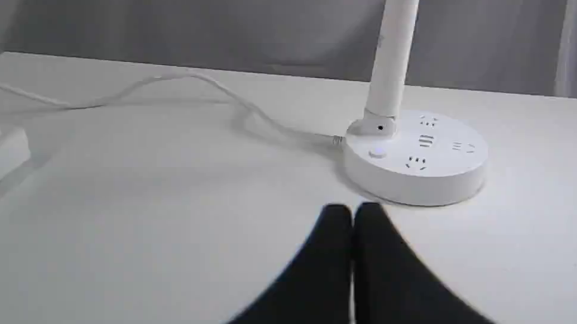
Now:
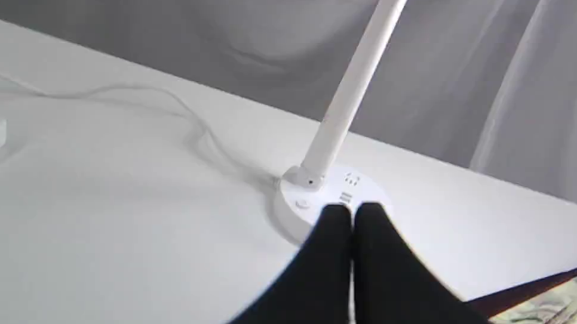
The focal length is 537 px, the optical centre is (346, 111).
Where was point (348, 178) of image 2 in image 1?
[423, 120]
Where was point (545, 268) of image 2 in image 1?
out of view
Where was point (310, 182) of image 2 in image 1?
[380, 128]
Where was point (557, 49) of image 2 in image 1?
out of view
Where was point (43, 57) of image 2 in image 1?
[65, 76]
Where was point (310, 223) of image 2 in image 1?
[391, 170]
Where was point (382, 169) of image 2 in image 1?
[459, 111]
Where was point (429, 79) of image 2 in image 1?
[480, 38]
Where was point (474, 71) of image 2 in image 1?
[528, 17]
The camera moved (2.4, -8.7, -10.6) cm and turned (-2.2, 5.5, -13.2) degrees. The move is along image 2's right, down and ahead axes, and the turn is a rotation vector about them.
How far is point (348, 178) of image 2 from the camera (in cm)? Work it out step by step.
Match in image 1: (423, 120)
Lens distortion: small
Without the rotation = (423, 120) rotated by (2.2, -5.5, 13.2) degrees = (370, 111)
Disparity in y = 111 - 178 = -67 px
Pixels from centre = 111 - 111 = 0 px
Depth = (focal length * move down - pixels from centre * move ahead) / disparity = (537 * (-8.7) - 0 * (-10.6)) / (-67) = (-4671.9 - 0) / (-67) = -4671.9 / (-67) = 69.7 cm
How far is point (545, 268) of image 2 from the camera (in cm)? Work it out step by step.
Match in image 1: out of view, so can't triangulate
Depth ≈ 70.3 cm
